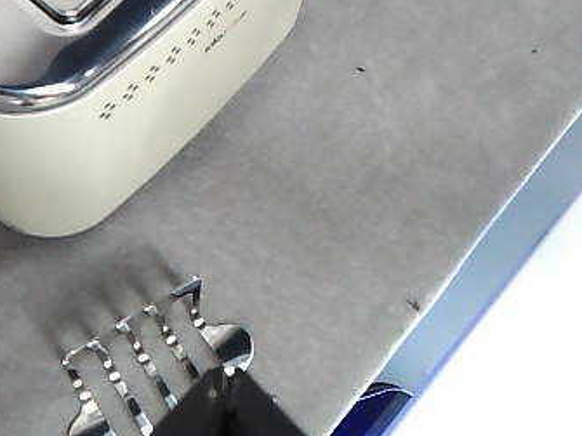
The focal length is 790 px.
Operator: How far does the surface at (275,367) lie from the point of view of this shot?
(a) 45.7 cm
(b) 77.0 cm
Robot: (a)
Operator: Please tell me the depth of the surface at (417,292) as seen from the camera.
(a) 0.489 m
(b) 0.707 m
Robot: (a)
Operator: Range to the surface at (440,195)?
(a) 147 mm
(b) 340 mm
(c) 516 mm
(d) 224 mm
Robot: (c)
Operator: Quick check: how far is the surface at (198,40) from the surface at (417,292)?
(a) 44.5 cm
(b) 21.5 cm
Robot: (b)
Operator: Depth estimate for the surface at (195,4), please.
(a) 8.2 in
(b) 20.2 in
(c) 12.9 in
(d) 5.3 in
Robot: (c)
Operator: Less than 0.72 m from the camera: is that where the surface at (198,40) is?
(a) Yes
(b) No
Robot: (a)
